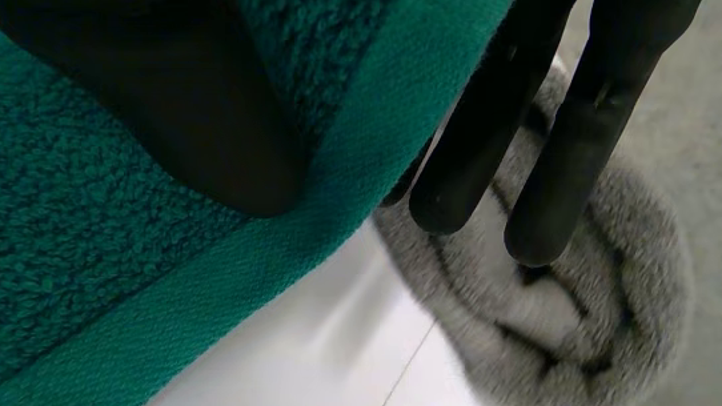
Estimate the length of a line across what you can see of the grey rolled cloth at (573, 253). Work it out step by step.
Physical size: about 10.4 cm
Opposite edges: (452, 346), (652, 194)
Size in the image = sqrt((652 - 452)^2 + (346 - 194)^2) = 251 px
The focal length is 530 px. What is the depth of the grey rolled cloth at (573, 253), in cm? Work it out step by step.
Depth = focal length * physical size / size in the image = 530 * 10.4 / 251 = 22.0 cm
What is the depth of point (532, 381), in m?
0.229
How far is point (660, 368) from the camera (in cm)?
20.1
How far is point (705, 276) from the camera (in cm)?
62.5
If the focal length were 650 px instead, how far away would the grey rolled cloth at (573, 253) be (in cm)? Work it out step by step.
Depth = focal length * physical size / size in the image = 650 * 10.4 / 251 = 26.9 cm
